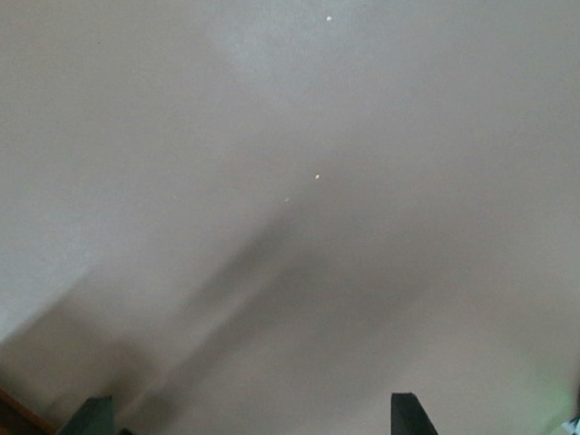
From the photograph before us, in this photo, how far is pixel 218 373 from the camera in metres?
0.633

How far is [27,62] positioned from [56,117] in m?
0.065

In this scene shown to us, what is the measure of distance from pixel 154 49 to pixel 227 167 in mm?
152

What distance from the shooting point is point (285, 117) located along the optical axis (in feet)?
1.777

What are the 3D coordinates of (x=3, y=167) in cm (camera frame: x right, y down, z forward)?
(-34.1, -5.9, 55.5)

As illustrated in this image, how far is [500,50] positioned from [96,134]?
463 mm

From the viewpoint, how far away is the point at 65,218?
22.57 inches

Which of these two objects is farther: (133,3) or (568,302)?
(568,302)

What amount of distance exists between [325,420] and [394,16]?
1.719 feet

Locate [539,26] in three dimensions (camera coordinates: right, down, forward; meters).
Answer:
(0.269, -0.206, 0.514)

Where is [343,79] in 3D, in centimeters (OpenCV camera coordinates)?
(5.9, -15.3, 53.0)

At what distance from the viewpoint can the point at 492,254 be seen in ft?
1.920

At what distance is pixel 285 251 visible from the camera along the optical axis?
58.5 centimetres

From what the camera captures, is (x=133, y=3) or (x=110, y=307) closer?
(x=133, y=3)

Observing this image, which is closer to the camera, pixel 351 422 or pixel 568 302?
pixel 568 302

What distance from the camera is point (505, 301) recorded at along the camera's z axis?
602 millimetres

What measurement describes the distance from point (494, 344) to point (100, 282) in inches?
20.46

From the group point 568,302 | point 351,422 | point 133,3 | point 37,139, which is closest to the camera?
point 133,3

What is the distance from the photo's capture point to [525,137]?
547mm

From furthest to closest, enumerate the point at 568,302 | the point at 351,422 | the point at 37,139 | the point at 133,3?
the point at 351,422, the point at 568,302, the point at 37,139, the point at 133,3

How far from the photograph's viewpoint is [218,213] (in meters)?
0.572

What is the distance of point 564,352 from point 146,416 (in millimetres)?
577

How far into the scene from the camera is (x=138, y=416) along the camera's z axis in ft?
2.135
